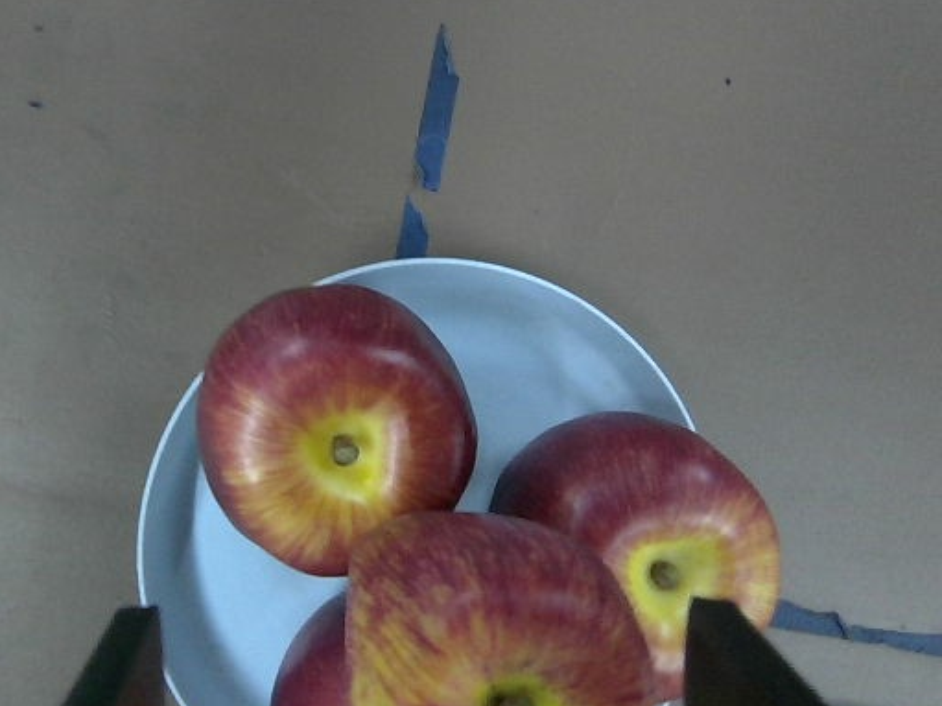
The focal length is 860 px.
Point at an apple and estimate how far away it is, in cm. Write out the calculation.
Position in the image: (334, 406)
Edge pixels: (214, 491), (444, 349)
Size in pixels = √((444 - 214)² + (491 - 349)²) = 270 px
Physical size ≈ 6.8 cm
Depth = focal length × physical size / size in pixels = 860 × 6.8 / 270 = 21.7 cm
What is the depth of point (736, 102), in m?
0.280
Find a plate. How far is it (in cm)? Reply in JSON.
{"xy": [542, 358], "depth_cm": 27.6}
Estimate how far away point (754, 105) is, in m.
0.280
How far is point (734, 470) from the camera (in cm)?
22.6
